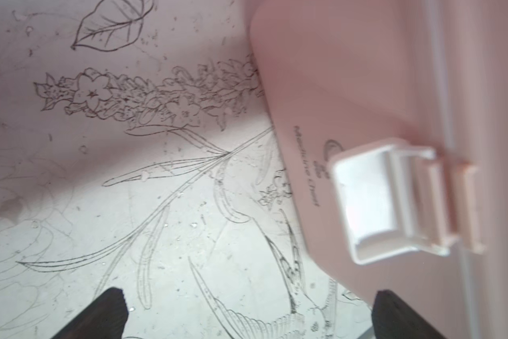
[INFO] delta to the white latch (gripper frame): Right 6.0 centimetres / up 2.1 centimetres / forward 2.1 centimetres
